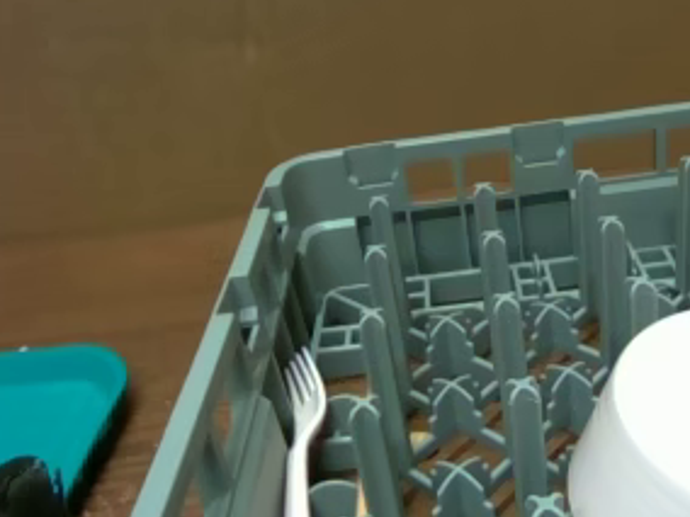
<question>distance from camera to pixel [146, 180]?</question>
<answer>About 65.1 centimeters.</answer>
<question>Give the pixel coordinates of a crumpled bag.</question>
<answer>No crumpled bag in this image.</answer>
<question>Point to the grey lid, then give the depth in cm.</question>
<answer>Not found.</answer>
